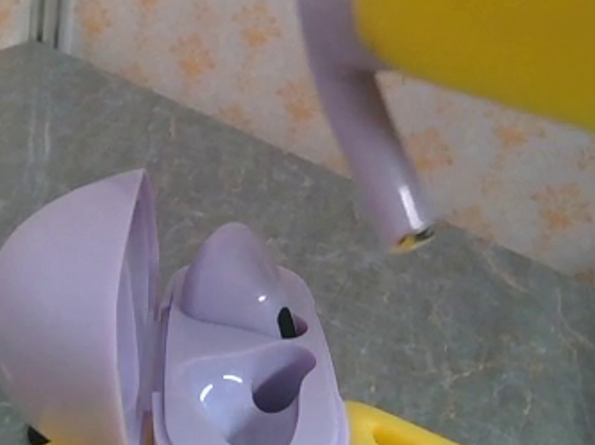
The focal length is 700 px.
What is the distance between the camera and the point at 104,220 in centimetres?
7.2

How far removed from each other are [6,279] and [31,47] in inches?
31.45

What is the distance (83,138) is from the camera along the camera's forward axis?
648mm

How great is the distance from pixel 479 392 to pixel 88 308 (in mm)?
481

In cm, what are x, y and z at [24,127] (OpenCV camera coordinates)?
(-25.7, -8.9, 63.6)

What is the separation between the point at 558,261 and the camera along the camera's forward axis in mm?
729

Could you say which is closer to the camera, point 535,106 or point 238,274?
point 535,106

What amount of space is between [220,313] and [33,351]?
0.092 ft

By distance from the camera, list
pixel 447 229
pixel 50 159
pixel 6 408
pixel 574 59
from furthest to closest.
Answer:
pixel 447 229, pixel 50 159, pixel 6 408, pixel 574 59

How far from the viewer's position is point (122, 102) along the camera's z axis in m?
0.727

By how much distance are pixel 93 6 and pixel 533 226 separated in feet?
1.819

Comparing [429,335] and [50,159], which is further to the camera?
[50,159]

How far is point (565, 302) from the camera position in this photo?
24.85 inches

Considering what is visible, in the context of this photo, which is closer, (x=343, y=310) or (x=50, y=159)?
(x=343, y=310)

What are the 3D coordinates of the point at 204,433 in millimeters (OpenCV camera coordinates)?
(-9, 20, 69)

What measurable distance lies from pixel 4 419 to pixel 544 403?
1.189ft

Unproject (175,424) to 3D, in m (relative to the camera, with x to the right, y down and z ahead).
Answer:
(-0.012, 0.020, 0.069)

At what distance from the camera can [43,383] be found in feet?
0.204

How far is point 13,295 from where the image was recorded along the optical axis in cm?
6.5

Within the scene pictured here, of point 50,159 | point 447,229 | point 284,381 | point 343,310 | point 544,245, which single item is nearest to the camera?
point 284,381

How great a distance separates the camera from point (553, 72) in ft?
0.177

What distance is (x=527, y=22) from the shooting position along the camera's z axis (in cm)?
5.2

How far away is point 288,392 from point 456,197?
67.8cm
